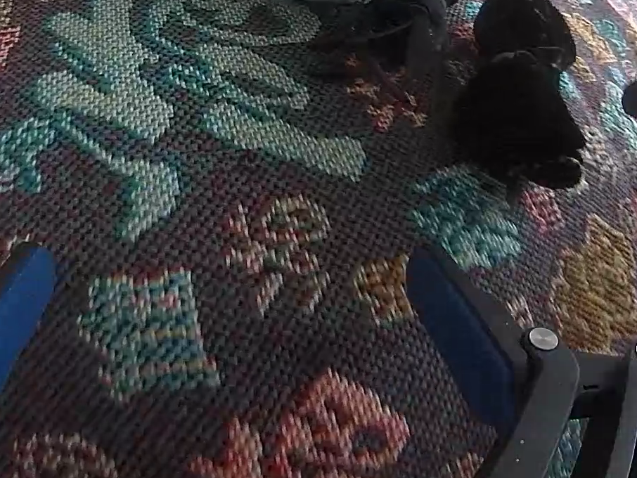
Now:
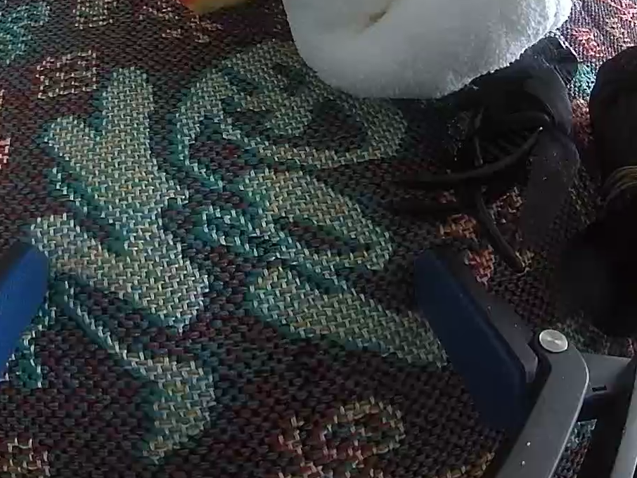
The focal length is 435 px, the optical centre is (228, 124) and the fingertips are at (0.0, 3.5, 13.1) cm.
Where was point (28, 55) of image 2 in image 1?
out of view
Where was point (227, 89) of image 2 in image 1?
out of view
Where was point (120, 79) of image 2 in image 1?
out of view
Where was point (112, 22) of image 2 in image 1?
out of view
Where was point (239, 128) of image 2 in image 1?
[195, 19]
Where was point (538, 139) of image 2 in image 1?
[416, 21]
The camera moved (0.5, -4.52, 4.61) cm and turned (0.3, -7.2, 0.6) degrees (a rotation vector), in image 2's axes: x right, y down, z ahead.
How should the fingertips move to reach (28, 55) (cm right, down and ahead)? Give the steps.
In image 1: out of view, so can't triangulate
Depth by eye ≈ 15.6 cm
Right of the camera ≈ -7.8 cm
Down from the camera ≈ -2.7 cm
From the fingertips = (right, down, depth) − fingertips = (-7.8, -2.7, 15.6) − (0.0, 3.5, 13.1) = (-7.8, -6.2, 2.5) cm
Is that point where the fingertips would close? no
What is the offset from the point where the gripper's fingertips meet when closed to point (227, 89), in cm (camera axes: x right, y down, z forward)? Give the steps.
In image 1: out of view, so can't triangulate
Depth by eye ≈ 14.6 cm
Right of the camera = (x − centre x) × depth / focal length = (227 − 228) × 14.6 / 435 = 0.0 cm
Down from the camera = (y − centre y) × depth / focal length = (89 − 124) × 14.6 / 435 = -1.2 cm
From the fingertips = (right, down, depth) − fingertips = (0.0, -1.2, 14.6) − (0.0, 3.5, 13.1) = (0.0, -4.7, 1.5) cm
Is that point where the fingertips would close? no
